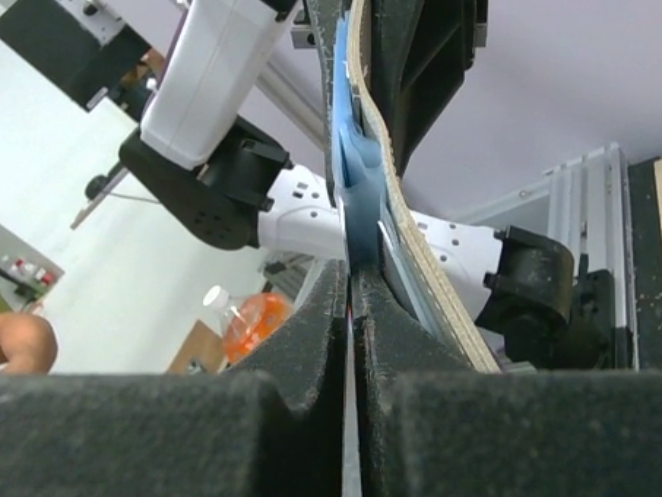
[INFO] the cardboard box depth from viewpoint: 291.2 cm
